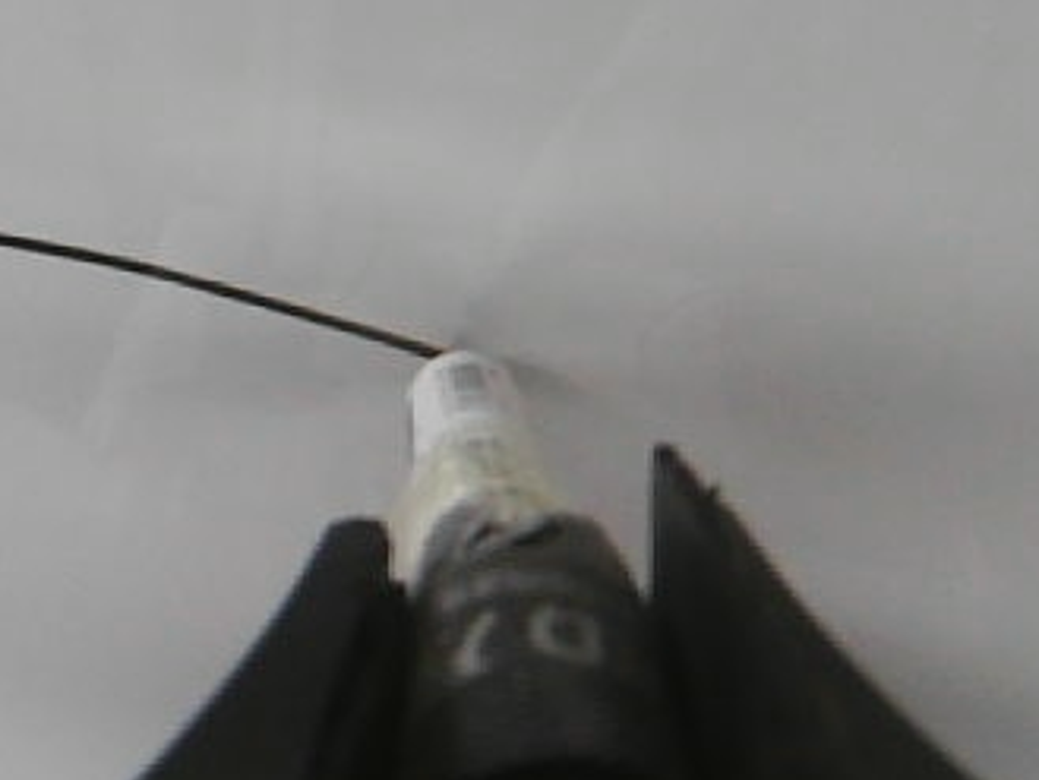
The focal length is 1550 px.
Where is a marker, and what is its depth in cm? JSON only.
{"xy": [513, 671], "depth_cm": 10.1}
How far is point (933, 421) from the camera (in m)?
0.26
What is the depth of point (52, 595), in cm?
30.0
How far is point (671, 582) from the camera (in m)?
0.12
